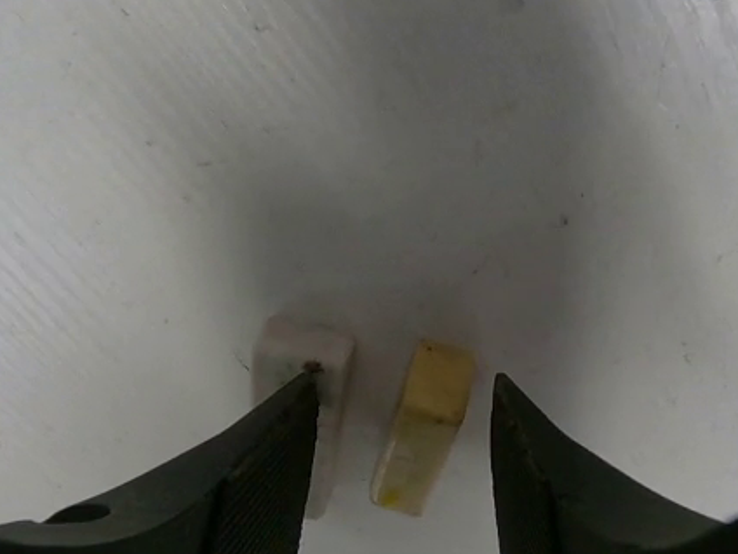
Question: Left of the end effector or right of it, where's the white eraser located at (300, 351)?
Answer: The white eraser located at (300, 351)? left.

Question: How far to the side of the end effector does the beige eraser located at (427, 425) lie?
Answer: From here, 6 mm to the right.

